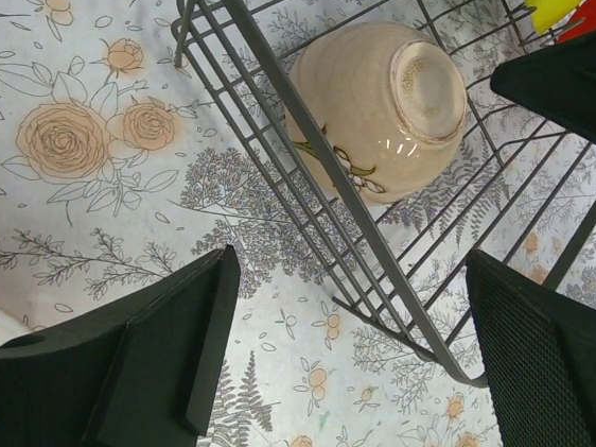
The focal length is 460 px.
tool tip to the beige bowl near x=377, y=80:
123mm
